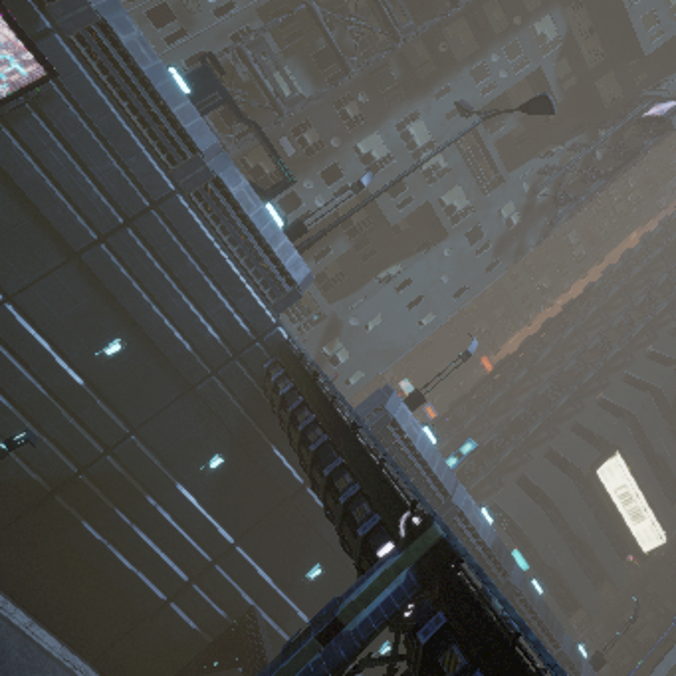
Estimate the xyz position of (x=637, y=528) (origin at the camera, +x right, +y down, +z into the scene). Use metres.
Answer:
(23.64, 14.72, 49.92)

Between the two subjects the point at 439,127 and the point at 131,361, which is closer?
the point at 131,361

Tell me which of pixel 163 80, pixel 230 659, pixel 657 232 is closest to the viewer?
pixel 163 80

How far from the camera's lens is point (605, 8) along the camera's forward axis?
3823 cm

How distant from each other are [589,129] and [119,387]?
115 feet

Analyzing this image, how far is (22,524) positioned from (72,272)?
334 inches

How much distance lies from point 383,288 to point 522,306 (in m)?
36.3

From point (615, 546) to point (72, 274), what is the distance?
47.0 meters

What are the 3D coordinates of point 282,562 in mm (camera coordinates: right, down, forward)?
(-1865, 8485, 27834)

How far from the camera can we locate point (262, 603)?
91.4ft

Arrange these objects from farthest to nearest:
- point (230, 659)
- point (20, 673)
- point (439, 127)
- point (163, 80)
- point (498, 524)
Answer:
point (498, 524), point (439, 127), point (230, 659), point (20, 673), point (163, 80)

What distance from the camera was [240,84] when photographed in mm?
33411

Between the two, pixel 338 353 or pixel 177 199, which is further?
pixel 338 353

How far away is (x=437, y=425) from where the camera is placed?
57292 millimetres

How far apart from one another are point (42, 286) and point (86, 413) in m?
4.47

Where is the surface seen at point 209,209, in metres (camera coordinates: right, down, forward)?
(-4.42, -4.69, 23.07)

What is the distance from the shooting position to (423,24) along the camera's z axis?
34318mm

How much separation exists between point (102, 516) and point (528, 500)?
1271 inches

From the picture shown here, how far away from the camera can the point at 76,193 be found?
70.1 ft

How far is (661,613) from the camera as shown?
5778 cm

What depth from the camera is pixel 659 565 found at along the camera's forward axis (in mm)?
60751

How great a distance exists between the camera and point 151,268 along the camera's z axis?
74.5ft

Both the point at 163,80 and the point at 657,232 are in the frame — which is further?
the point at 657,232
